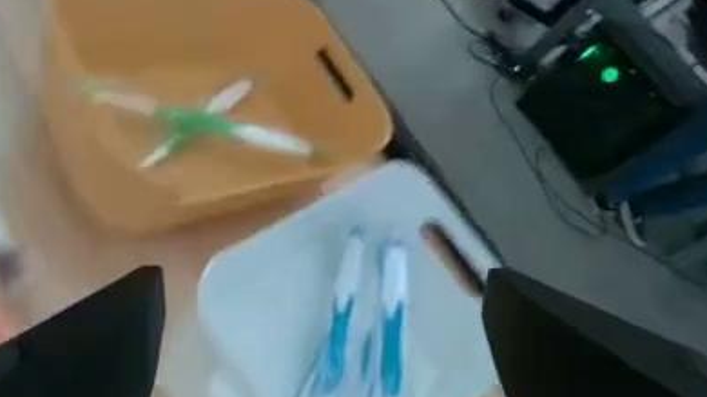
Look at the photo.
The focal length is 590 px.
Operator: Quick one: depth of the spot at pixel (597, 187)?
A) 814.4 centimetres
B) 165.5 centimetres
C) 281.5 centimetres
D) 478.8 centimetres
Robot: C) 281.5 centimetres
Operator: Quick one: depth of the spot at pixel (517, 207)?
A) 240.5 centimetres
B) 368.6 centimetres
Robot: A) 240.5 centimetres
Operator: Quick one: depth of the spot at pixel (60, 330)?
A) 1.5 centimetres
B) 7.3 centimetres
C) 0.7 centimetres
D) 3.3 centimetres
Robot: B) 7.3 centimetres
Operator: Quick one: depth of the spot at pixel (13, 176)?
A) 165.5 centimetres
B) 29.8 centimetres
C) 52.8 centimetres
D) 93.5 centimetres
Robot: B) 29.8 centimetres
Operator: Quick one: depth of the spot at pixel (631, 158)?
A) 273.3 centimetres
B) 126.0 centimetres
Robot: A) 273.3 centimetres
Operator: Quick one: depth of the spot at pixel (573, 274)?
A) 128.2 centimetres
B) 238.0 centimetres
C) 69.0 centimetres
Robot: B) 238.0 centimetres
